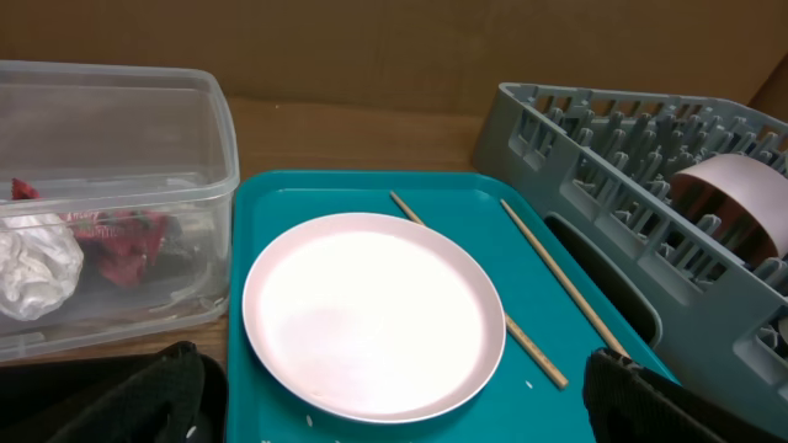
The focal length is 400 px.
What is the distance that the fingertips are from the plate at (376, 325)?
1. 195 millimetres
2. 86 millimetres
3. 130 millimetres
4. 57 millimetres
1. 195 millimetres

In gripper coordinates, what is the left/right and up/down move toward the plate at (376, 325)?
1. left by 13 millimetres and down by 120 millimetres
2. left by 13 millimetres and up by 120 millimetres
1. left by 13 millimetres and down by 120 millimetres

